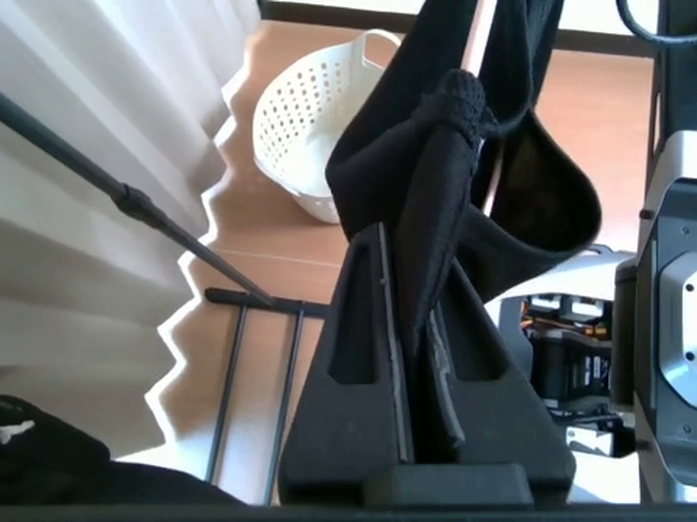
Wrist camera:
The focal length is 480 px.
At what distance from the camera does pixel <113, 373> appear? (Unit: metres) 1.054
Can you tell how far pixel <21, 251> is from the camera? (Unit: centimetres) 71.4
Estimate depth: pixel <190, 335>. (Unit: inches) 53.9
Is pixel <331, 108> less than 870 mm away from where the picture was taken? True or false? false
